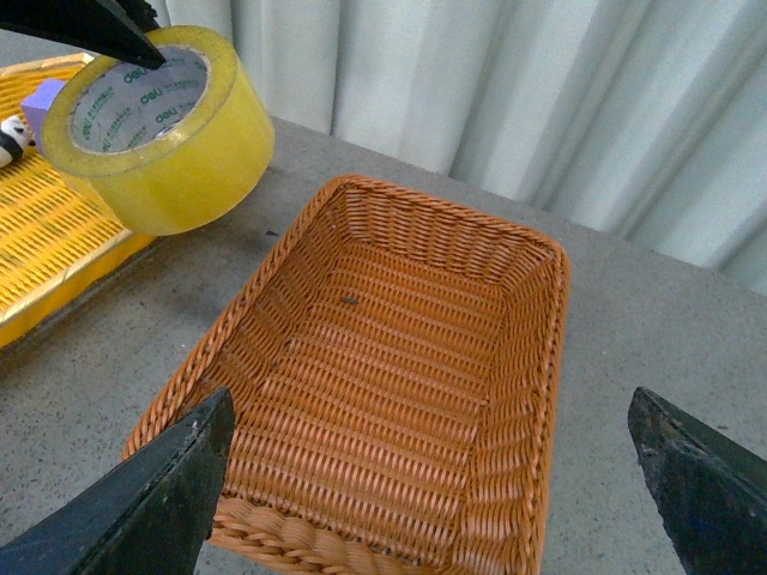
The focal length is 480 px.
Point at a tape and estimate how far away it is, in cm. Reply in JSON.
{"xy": [193, 157], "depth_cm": 22.8}
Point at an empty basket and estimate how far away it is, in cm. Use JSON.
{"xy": [396, 347], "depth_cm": 40.7}
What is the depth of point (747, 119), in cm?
50.1
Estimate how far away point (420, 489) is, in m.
0.325
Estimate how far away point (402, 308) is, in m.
0.439
